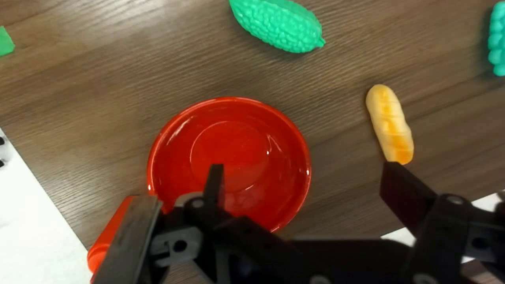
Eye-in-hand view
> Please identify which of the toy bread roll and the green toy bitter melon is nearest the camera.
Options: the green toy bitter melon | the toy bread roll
the green toy bitter melon
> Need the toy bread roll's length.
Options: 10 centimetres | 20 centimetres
10 centimetres
